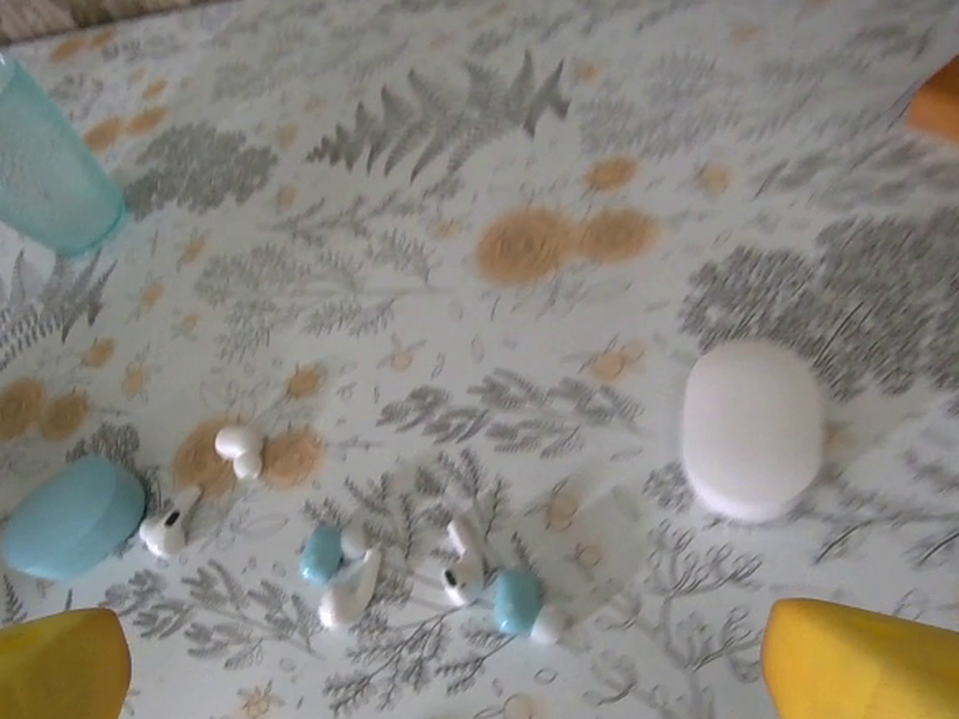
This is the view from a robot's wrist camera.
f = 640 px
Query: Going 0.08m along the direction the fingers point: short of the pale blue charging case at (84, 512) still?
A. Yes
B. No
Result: A. Yes
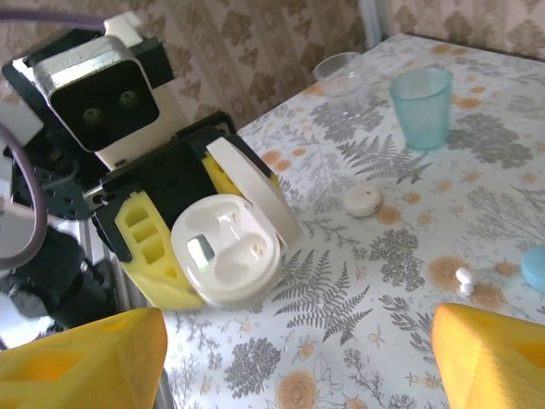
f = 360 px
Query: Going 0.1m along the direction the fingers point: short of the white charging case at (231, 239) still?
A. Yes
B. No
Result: B. No
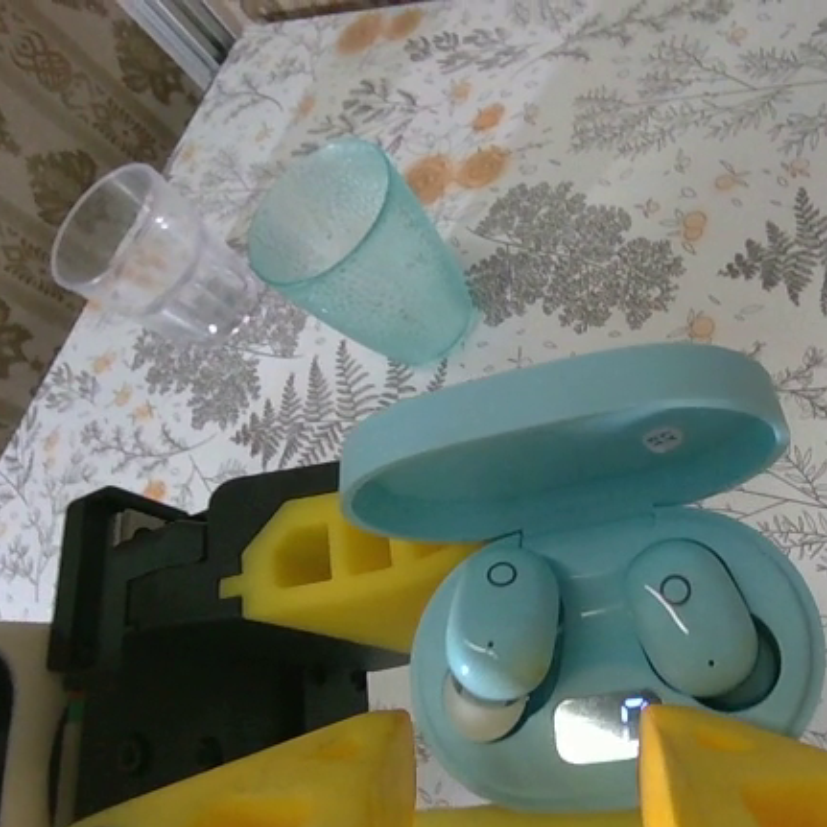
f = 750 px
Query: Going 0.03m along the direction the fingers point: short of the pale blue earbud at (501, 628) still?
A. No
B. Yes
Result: A. No
